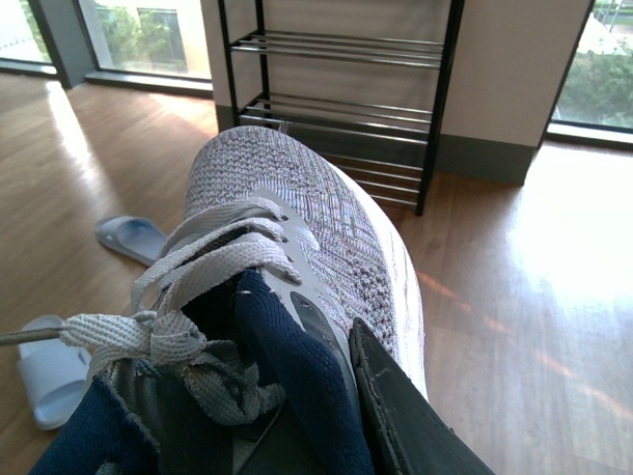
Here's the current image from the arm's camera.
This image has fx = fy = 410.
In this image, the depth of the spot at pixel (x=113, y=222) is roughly 1043 millimetres.
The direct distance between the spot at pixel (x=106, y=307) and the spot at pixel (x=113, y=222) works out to 302 millimetres.
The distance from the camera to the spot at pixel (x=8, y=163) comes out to 1334 millimetres.
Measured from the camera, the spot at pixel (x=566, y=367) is 697 millimetres away.
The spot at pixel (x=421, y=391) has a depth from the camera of 134 millimetres.
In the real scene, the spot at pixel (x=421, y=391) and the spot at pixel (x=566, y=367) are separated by 704 millimetres, point to point.
